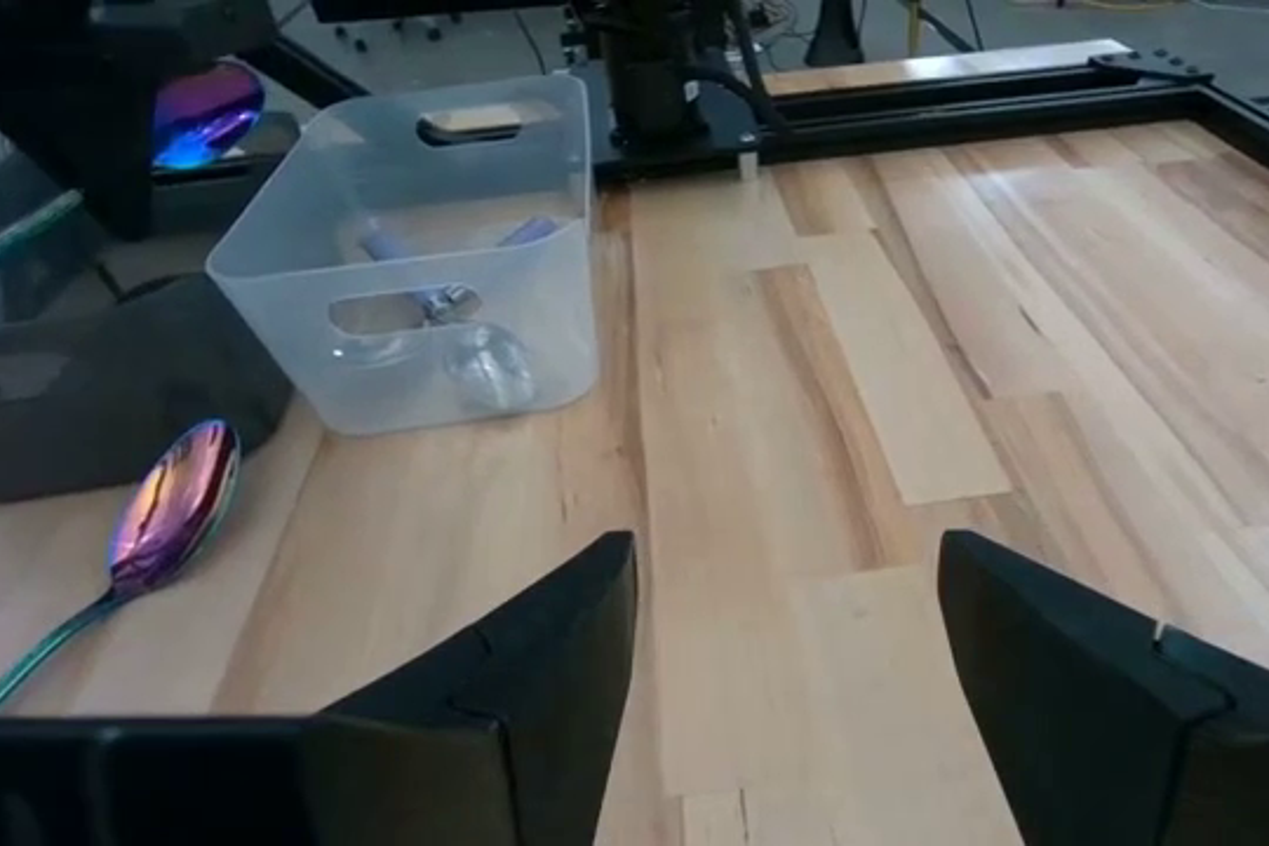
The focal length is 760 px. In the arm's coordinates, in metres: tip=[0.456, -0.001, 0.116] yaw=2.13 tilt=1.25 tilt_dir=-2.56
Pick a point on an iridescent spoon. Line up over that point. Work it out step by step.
Iridescent spoon: at (172, 508)
Going straight down, the gripper lands: below the picture
Offset right in the picture ≈ -0.219 m
Offset up in the picture ≈ 0.121 m
Picture right, in the arm's axes = (cos(yaw), sin(yaw)) = (cos(2.13), sin(2.13)) = (-0.531, 0.848)
Picture up, in the arm's axes = (-sin(yaw), cos(yaw)) = (-0.848, -0.531)
Move = offset right × picture right + offset up × picture up = -0.219 × (-0.531, 0.848) + 0.121 × (-0.848, -0.531) = (0.014, -0.250) m
Goal = tip + move = (0.456, -0.001) + (0.014, -0.250) = (0.470, -0.251) m
Length of the move = √(0.014² + (-0.250)²) = 0.250 m
Already lined up (within 0.02 m)? 0.250 ≥ 0.02, so no
